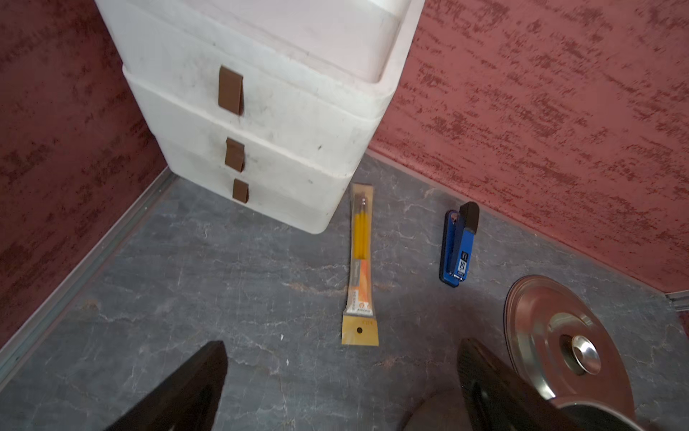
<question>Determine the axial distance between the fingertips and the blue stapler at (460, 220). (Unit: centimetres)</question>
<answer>34.0</answer>
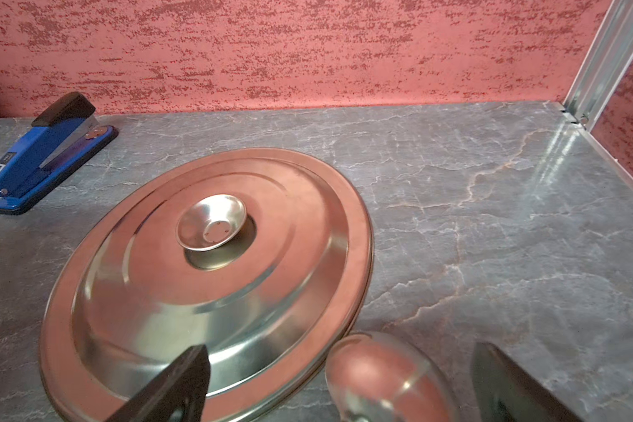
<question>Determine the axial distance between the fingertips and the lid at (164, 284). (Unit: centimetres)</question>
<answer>9.7</answer>
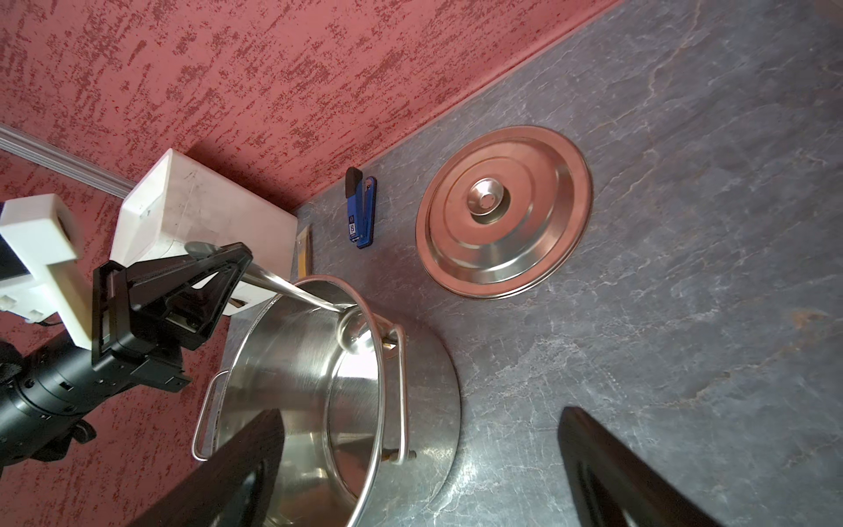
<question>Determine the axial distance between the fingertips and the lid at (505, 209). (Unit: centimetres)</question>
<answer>33.3</answer>
